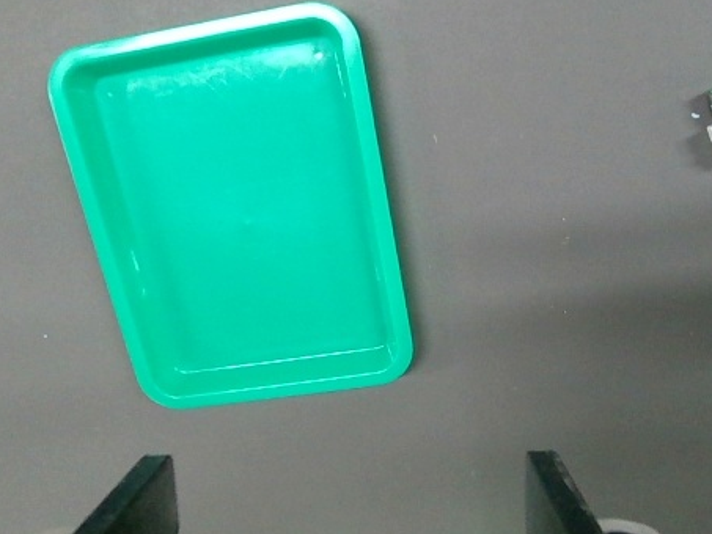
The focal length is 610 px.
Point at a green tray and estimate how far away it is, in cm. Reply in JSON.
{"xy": [220, 138], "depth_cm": 53.4}
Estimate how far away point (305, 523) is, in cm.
64.6
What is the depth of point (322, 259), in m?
0.559
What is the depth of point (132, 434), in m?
0.629
